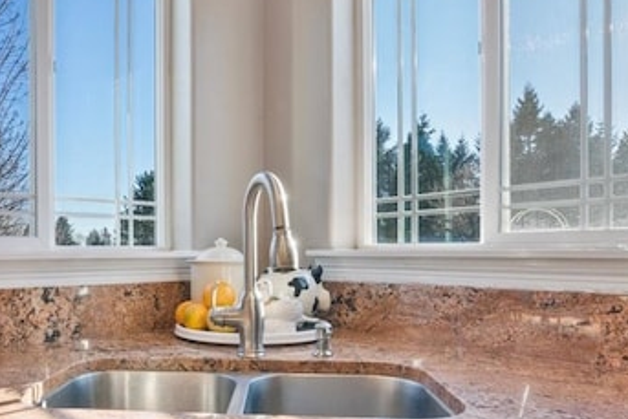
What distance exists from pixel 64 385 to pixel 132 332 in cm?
48

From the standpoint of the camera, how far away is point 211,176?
1.90 meters

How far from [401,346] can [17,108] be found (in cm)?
127

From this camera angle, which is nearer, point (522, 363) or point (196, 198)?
point (522, 363)

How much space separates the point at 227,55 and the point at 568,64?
105cm

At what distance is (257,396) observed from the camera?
4.11 ft

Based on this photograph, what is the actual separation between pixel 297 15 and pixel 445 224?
888 millimetres

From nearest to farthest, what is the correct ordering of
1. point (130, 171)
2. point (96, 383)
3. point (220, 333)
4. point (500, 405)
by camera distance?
point (500, 405), point (96, 383), point (220, 333), point (130, 171)

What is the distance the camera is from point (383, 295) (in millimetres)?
1686

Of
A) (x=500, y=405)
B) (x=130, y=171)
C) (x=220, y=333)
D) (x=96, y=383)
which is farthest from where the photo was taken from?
(x=130, y=171)

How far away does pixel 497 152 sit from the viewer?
5.39 feet

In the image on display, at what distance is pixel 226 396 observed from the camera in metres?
1.27

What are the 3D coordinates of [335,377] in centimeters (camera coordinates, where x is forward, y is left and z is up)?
(131, -5, -40)

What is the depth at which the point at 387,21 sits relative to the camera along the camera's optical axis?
1932 mm

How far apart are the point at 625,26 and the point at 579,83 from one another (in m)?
0.14

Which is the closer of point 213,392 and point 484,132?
point 213,392

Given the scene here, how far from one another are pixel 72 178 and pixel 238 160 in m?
0.61

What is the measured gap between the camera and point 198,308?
1.54 metres

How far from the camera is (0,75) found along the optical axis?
4.83 ft

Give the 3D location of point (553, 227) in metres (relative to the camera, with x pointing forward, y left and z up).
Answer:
(1.53, -0.59, -0.05)

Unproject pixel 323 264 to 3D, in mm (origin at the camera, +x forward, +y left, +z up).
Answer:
(1827, -19, -183)

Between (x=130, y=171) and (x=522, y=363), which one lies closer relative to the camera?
(x=522, y=363)

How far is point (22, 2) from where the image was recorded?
153 centimetres
